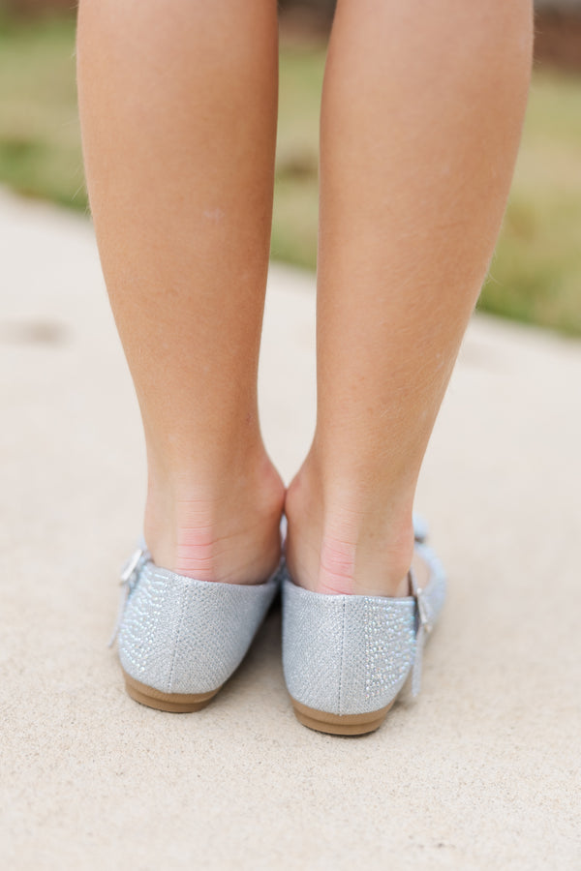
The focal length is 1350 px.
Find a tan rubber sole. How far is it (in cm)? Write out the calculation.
Position in the image: (339, 720)
Opposite edges: (296, 717), (382, 722)
Span in pixels = sqrt((382 - 296)**2 + (722 - 717)**2) = 86 px
Real span ~ 3.7 cm
Depth = focal length * real span / span in pixels = 1350 * 3.7 / 86 = 58.1 cm
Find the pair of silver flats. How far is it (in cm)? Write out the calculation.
Position in the image: (315, 641)
Opposite edges: (117, 632), (422, 646)
Span in pixels = sqrt((422 - 117)**2 + (646 - 632)**2) = 305 px
Real span ~ 13.4 cm
Depth = focal length * real span / span in pixels = 1350 * 13.4 / 305 = 59.3 cm
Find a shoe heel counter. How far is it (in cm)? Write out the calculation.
Position in the image: (151, 632)
Opposite edges: (148, 685), (154, 574)
Span in pixels = sqrt((154 - 148)**2 + (685 - 574)**2) = 111 px
Real span ~ 4.9 cm
Depth = focal length * real span / span in pixels = 1350 * 4.9 / 111 = 59.6 cm
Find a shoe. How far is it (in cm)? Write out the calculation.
Position in the image: (356, 647)
Opposite edges: (294, 711), (440, 562)
Span in pixels = sqrt((440 - 294)**2 + (711 - 562)**2) = 209 px
Real span ~ 9.1 cm
Depth = focal length * real span / span in pixels = 1350 * 9.1 / 209 = 58.8 cm
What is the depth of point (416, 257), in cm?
53.0
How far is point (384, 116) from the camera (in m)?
0.517
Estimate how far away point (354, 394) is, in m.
0.555
